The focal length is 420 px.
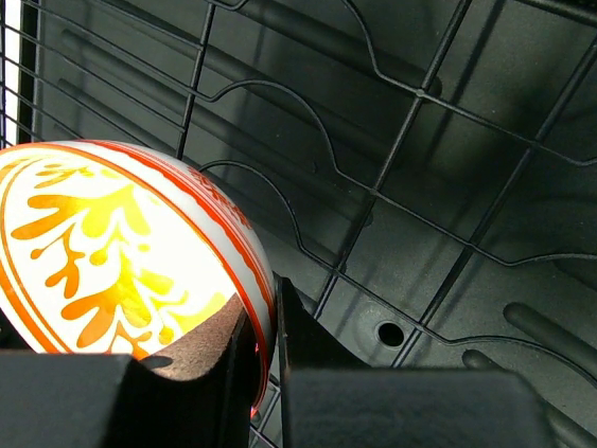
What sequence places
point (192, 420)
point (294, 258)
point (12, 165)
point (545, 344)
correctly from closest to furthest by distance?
point (192, 420) < point (12, 165) < point (545, 344) < point (294, 258)

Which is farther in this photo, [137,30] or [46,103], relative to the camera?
[46,103]

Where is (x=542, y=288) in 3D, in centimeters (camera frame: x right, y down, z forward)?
(9.1, 2.4, 15.7)

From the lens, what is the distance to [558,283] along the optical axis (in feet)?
0.50

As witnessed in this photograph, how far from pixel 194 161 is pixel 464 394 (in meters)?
0.21

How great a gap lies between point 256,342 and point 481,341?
0.411ft

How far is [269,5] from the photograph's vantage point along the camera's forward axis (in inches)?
7.08

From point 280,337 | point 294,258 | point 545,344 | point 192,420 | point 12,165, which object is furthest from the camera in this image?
point 294,258

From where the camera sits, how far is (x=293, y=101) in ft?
0.62

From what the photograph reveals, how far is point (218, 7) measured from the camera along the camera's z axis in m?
0.19

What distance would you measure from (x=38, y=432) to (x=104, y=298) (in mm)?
155

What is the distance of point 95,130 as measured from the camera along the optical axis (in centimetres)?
25.4

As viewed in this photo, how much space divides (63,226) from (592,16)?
187 millimetres

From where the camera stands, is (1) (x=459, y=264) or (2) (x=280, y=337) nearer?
(2) (x=280, y=337)

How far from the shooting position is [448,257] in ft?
0.57

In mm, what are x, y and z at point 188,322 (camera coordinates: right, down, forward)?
(-47, 42, 172)

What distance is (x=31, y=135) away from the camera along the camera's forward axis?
283 mm

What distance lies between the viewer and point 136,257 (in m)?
0.17

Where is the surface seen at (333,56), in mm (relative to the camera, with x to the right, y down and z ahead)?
(14, -69, 173)

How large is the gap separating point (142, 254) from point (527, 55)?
15.8 centimetres

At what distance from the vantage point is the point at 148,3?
0.686ft

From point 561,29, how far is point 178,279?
160mm

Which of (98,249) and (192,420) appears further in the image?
(98,249)
